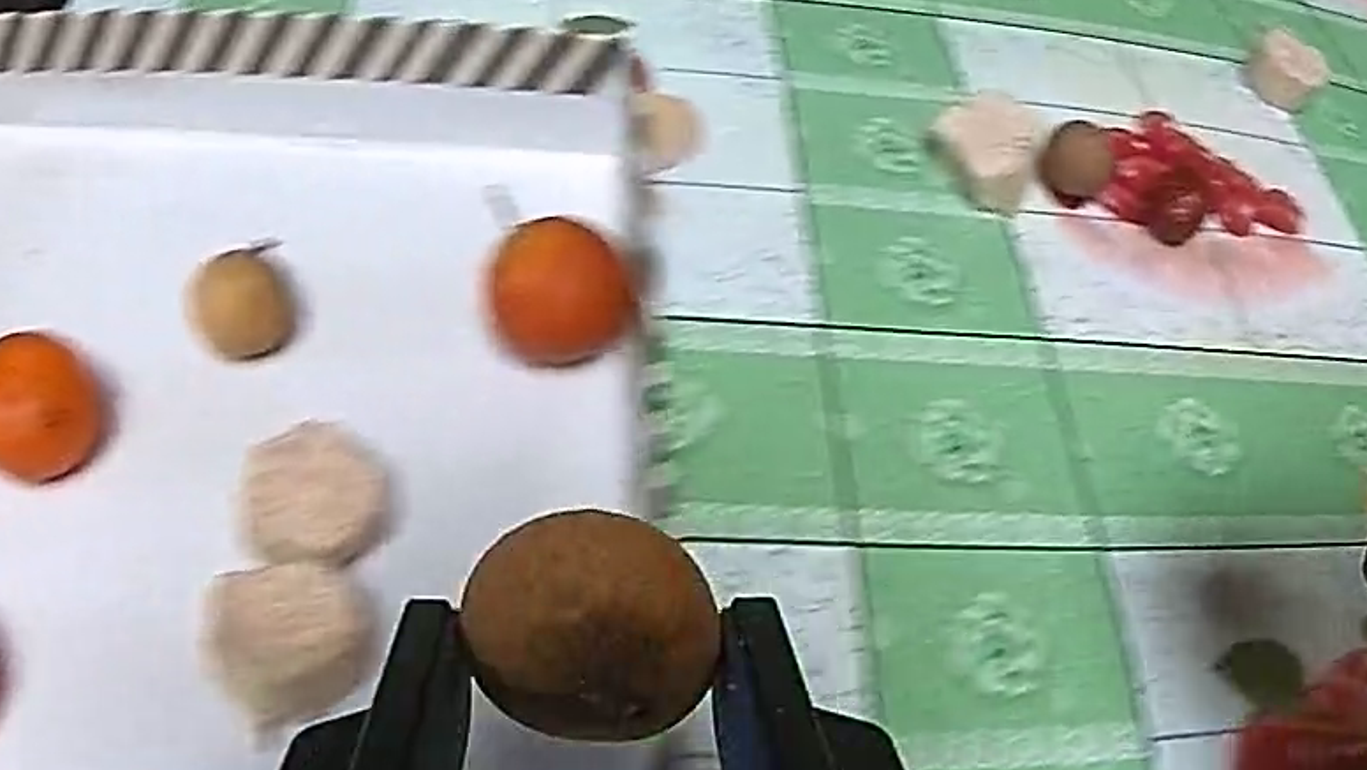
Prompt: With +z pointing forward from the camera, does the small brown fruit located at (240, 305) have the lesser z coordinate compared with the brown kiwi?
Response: no

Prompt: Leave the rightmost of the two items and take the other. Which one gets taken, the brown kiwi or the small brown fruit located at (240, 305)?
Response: the small brown fruit

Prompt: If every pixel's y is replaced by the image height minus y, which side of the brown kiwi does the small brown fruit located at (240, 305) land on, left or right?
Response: left

